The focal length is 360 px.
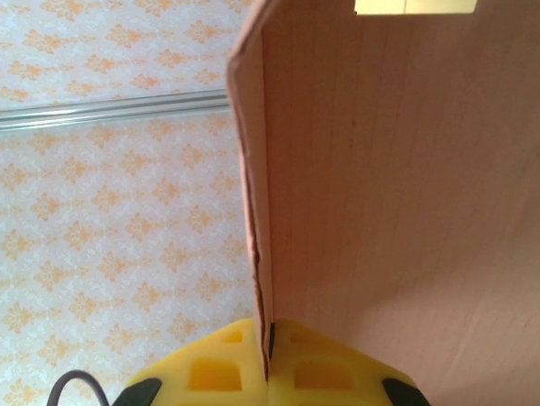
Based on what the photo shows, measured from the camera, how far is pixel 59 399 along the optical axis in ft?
2.24

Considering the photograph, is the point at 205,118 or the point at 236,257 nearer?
the point at 236,257

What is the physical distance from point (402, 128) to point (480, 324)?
0.07m

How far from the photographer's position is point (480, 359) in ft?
0.40

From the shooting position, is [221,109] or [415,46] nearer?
[415,46]

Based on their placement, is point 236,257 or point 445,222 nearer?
point 445,222

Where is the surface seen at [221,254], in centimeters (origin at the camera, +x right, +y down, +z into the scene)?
(-10.4, 10.9, 76.1)

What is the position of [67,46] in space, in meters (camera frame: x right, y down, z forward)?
(-0.330, -0.255, 0.578)

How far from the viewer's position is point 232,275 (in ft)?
2.48

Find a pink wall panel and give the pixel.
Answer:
[265, 301]

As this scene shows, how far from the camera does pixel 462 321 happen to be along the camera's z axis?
11.1 cm

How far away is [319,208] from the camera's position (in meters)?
0.09

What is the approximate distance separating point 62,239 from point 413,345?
2.534 ft

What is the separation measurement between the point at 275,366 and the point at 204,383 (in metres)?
0.01

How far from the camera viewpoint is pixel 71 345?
0.69 meters

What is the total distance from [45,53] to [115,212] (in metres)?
0.32

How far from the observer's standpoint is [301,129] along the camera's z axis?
3.04 inches

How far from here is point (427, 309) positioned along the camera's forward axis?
0.354ft
